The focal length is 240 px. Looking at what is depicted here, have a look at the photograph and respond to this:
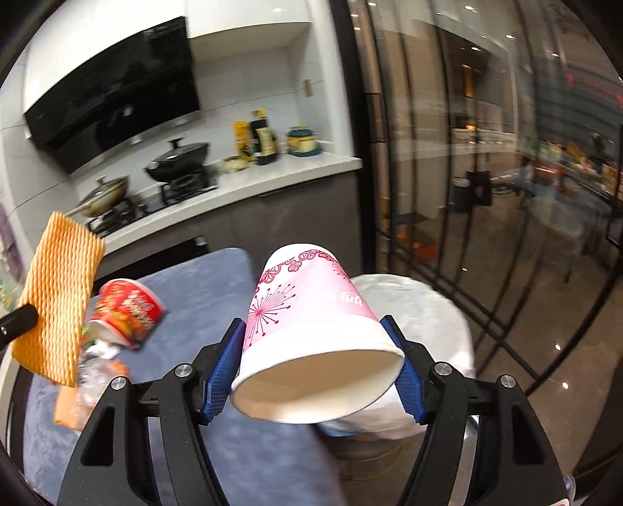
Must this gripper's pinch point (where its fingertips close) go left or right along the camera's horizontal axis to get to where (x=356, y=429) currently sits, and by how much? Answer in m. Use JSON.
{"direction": "right", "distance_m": 0.051}

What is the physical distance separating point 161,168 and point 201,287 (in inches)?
25.38

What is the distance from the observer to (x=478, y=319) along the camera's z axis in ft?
1.97

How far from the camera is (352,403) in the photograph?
0.10m

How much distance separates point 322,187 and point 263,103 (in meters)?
0.71

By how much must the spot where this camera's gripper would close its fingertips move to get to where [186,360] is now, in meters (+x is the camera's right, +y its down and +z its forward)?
(-0.189, 0.110, 0.174)

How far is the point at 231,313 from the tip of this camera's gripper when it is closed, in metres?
0.29

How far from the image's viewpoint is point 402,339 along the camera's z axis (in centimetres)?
9.1

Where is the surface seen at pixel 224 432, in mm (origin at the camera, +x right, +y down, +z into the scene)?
(-102, 197, 214)

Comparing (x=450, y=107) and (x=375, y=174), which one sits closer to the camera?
(x=450, y=107)

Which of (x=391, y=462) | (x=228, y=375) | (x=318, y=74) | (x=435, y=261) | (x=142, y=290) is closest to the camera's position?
(x=228, y=375)

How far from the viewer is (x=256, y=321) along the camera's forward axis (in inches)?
4.03

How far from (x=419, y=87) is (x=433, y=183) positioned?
11.54 inches

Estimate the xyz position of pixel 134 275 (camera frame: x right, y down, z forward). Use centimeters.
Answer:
(-69.2, 5.4, 75.2)

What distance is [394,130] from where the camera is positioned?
67.0 centimetres

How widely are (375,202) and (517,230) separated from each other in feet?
2.19

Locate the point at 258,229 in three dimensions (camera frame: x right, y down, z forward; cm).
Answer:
(-20.1, -12.2, 87.4)

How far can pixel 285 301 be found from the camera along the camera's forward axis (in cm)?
10.3

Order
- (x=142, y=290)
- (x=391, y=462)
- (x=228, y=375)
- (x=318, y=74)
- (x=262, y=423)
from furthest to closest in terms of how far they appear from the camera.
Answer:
(x=318, y=74) → (x=391, y=462) → (x=142, y=290) → (x=262, y=423) → (x=228, y=375)

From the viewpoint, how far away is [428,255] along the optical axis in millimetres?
762

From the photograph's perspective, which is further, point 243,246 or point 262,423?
point 243,246

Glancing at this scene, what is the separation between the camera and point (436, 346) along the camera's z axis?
0.35m

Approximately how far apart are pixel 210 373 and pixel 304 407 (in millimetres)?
54

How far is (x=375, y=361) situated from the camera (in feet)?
0.31

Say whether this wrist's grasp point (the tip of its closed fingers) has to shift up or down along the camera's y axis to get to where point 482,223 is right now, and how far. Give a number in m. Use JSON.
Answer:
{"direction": "up", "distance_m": 0.135}

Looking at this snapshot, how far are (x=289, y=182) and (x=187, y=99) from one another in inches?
29.56

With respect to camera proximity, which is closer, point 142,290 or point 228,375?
point 228,375
